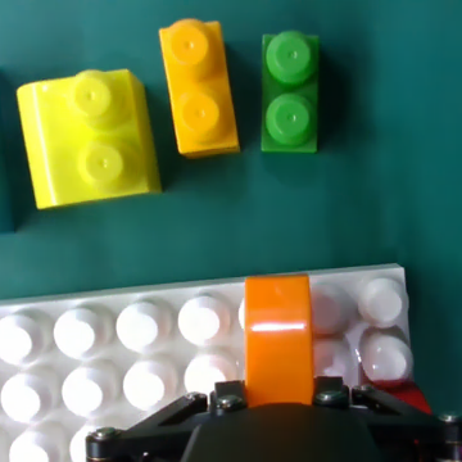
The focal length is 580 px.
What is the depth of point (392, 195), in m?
0.343
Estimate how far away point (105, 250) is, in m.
0.339
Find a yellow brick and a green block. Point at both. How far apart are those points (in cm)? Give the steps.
Yellow brick: at (85, 119), depth ≈ 28.1 cm
Green block: at (290, 46), depth ≈ 29.8 cm
Offset across the image ≈ 10.7 cm
Depth offset = 29.8 − 28.1 = 1.7 cm
Distance = √(offset across the image² + depth offset²) = √(10.7² + 1.7²) = 10.8 cm
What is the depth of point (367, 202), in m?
0.343
